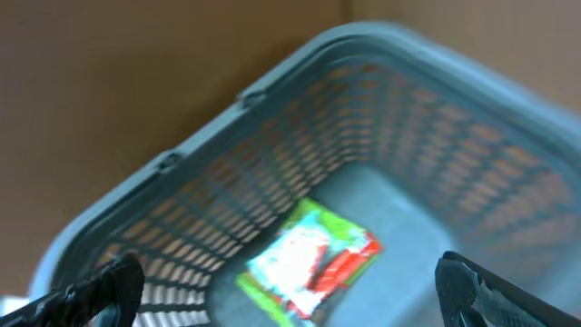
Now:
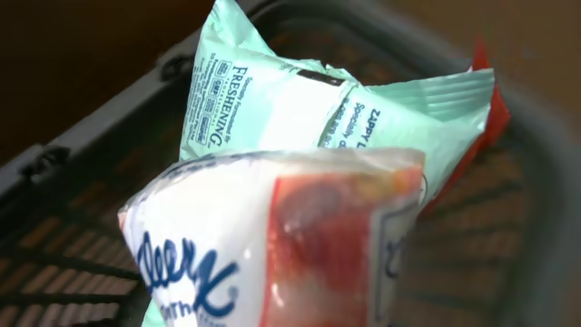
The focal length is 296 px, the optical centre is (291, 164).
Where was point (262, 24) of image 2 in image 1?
[309, 69]
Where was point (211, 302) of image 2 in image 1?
moved
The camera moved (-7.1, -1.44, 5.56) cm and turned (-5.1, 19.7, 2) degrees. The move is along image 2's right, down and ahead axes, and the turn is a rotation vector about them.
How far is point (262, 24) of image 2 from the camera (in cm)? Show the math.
Match in image 1: (309, 69)
Lens distortion: small
Without the rotation = (309, 69) rotated by (5.1, -19.7, -2) degrees = (199, 35)
Shift in x = 199 − 262 = -63 px
Pixels from centre = 199 − 291 = -92 px
Depth = (focal length × move right − pixels from centre × move ahead) ÷ shift = (296 × (-7.1) − (-92) × 5.56) ÷ (-63) = (-2101.6 − (-511.52)) ÷ (-63) = -1590.08 ÷ (-63) = 25.2 cm
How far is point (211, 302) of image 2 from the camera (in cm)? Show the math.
Match in image 1: it moved, so can't triangulate
Depth ≈ 6.5 cm
